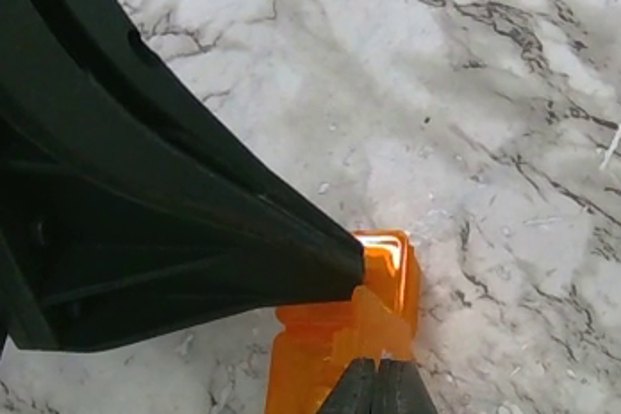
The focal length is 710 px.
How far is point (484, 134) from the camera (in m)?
0.232
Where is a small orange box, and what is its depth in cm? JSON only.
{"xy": [323, 336], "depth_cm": 19.7}
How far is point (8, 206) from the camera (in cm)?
13.1
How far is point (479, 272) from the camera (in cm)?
21.7
